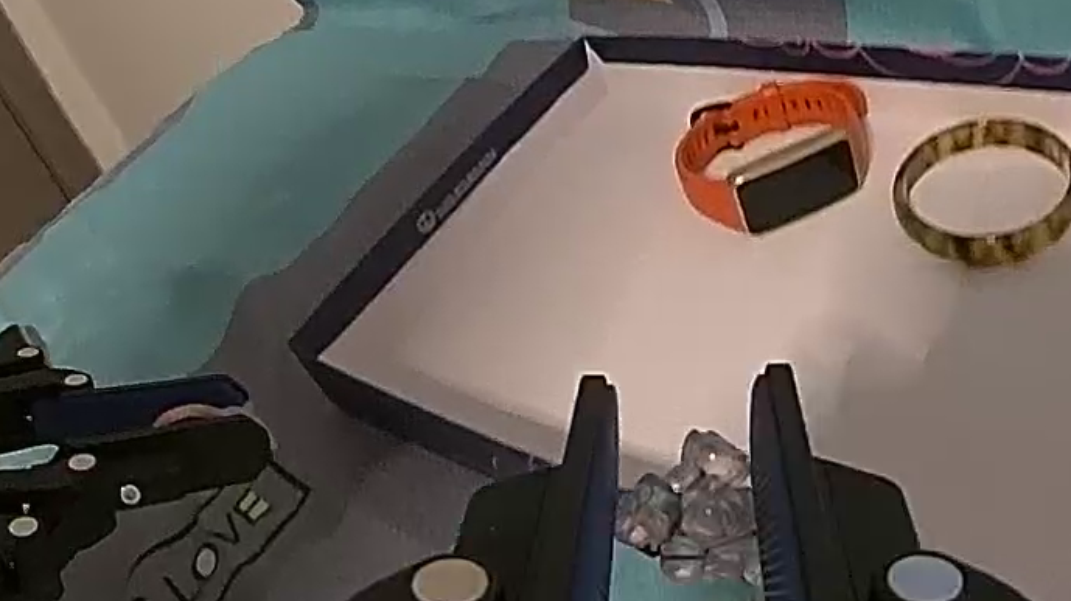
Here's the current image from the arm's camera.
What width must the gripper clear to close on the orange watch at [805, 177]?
Around 2.6 in, I'd say.

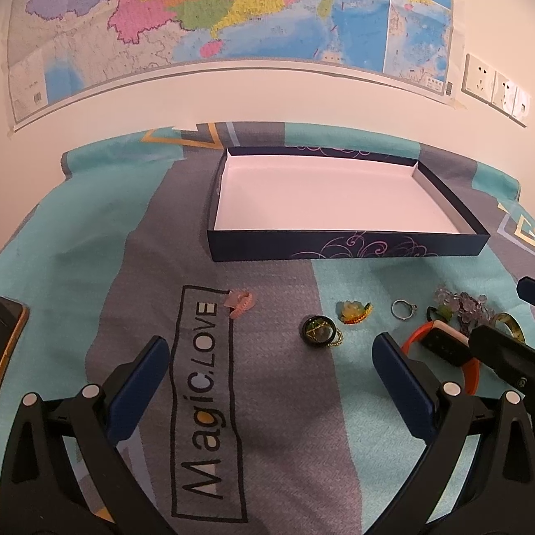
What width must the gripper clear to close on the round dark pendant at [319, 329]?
Around 0.9 in, I'd say.

